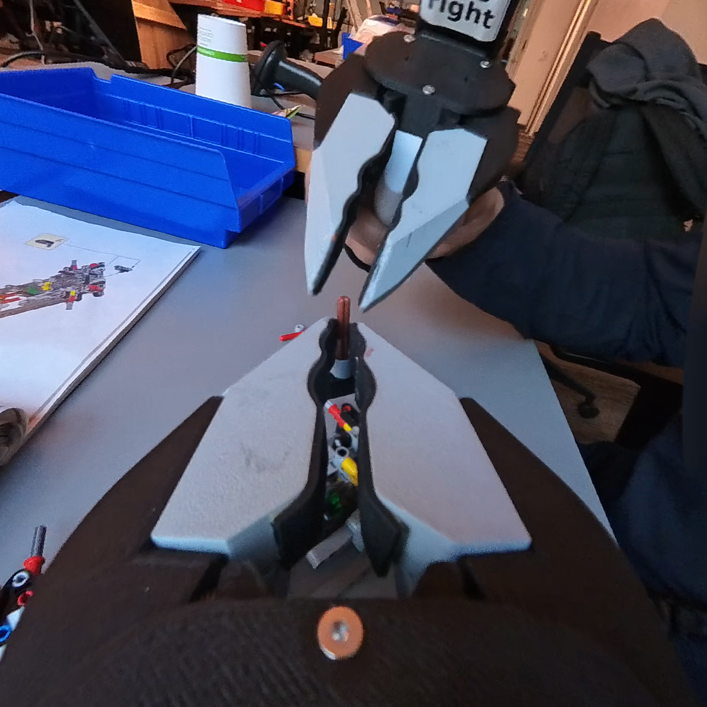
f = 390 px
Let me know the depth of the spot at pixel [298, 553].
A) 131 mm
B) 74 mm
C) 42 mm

B

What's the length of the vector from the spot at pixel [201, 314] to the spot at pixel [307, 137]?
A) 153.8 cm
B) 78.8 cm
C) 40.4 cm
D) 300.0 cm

C

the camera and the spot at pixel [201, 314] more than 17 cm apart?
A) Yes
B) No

A

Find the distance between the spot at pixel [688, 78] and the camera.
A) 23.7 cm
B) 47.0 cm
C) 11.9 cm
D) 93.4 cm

D

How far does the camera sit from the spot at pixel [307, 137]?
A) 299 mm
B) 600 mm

B

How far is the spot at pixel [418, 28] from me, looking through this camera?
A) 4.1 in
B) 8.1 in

B

